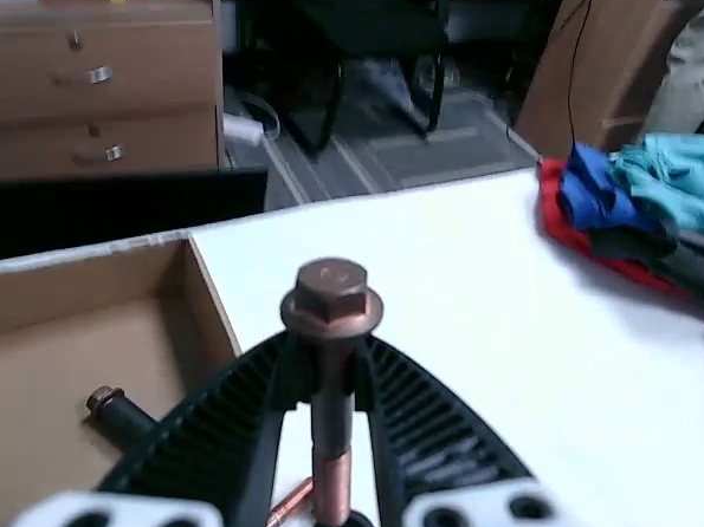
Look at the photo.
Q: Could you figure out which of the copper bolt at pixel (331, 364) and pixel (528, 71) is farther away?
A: pixel (528, 71)
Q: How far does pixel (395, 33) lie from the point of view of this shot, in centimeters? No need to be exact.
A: 182
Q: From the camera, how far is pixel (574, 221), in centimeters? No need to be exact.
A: 46
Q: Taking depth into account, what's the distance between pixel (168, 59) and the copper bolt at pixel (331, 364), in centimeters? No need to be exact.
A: 120
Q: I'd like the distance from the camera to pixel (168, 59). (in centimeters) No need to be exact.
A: 116
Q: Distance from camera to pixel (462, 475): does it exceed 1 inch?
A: yep
